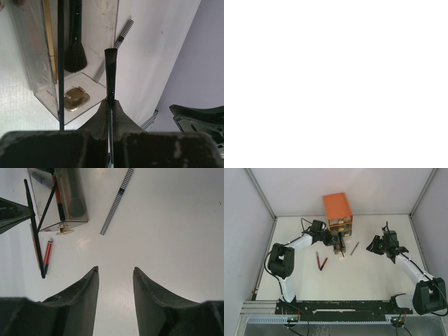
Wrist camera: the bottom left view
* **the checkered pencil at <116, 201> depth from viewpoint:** 0.28 m
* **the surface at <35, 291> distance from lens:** 0.48 m
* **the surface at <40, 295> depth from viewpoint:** 0.46 m
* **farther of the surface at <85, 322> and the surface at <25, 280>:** the surface at <25, 280>
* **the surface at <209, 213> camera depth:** 0.20 m
